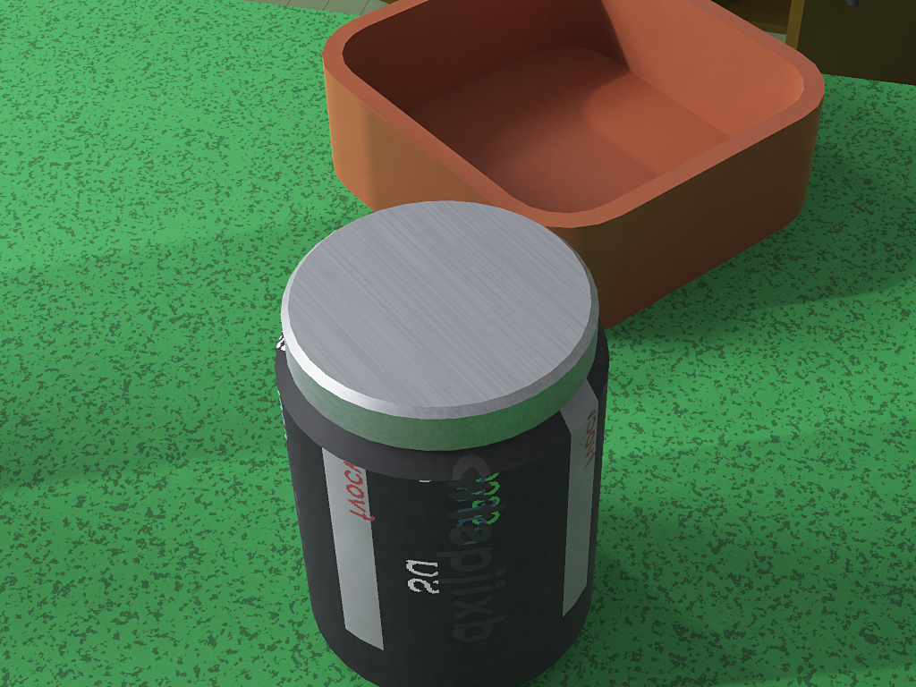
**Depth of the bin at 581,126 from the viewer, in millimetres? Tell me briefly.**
The bin at 581,126 sits 618mm from the camera.

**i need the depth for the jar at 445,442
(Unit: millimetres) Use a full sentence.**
Judging by eye, the jar at 445,442 is 346mm from the camera.

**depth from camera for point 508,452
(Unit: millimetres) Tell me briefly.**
The range from the camera to point 508,452 is 353mm.

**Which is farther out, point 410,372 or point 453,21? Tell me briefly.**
For point 410,372 versus point 453,21, the deeper object is point 453,21.

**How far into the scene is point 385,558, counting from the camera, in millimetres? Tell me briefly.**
Point 385,558 appears at a camera distance of 377mm.

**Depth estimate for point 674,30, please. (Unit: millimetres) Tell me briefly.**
Looking through the camera, point 674,30 is about 609mm away.

